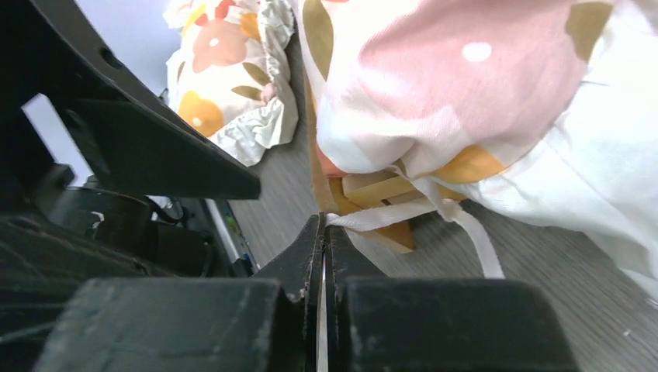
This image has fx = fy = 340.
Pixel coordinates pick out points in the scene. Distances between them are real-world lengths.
A straight line from the point at x=417, y=213 to the point at x=614, y=198 would be 3.4 in long.
The point at x=614, y=198 sits 3.1 in from the camera.
Looking through the camera, the point at x=526, y=308 is about 1.3 in away.
Of the point at x=417, y=213 and the point at x=640, y=167, the more remote from the camera is the point at x=417, y=213.
The distance from the point at x=640, y=167 to the point at x=526, y=308 is 2.8 in.
